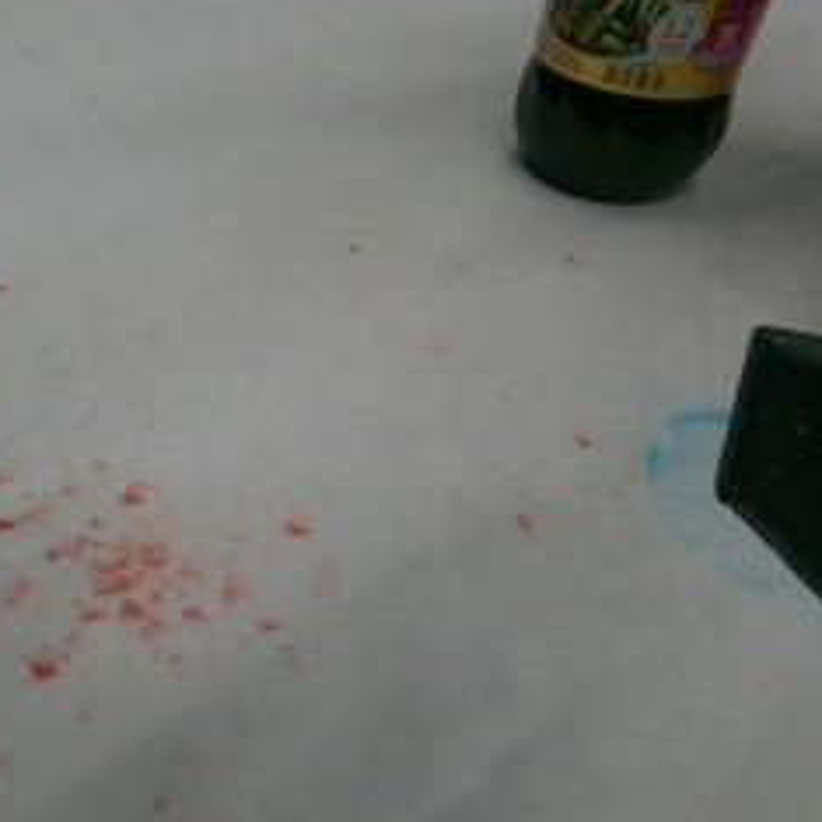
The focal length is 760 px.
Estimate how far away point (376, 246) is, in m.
0.22
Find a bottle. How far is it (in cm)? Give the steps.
Position in the image: (645, 43)
Opposite edges: (535, 47), (729, 105)
Size in the image = sqrt((729 - 535)^2 + (105 - 47)^2) = 202 px
Physical size: about 6.1 cm
Distance from the camera = focal length * physical size / size in the image = 760 * 6.1 / 202 = 23.0 cm
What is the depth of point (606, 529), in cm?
15.1
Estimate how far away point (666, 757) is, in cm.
11.9
